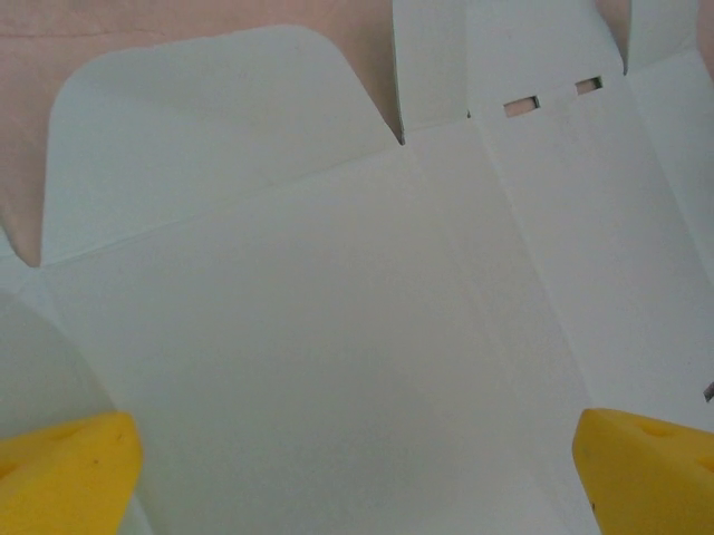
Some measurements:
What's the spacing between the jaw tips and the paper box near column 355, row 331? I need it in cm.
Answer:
3.6 cm
